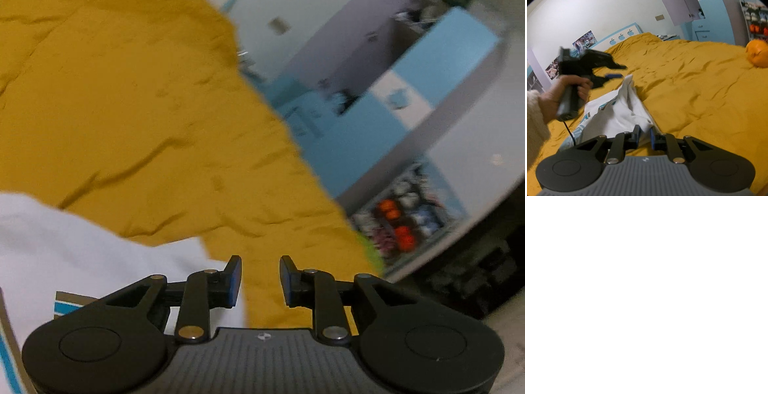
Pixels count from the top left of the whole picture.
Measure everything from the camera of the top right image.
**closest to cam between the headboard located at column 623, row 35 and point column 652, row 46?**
point column 652, row 46

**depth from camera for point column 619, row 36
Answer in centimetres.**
~165.7 cm

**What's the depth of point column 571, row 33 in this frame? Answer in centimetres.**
~142.3 cm

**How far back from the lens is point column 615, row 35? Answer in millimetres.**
~1640 mm

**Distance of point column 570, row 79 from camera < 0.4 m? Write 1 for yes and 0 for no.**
1

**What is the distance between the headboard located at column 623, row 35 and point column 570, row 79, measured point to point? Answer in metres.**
~1.813 m

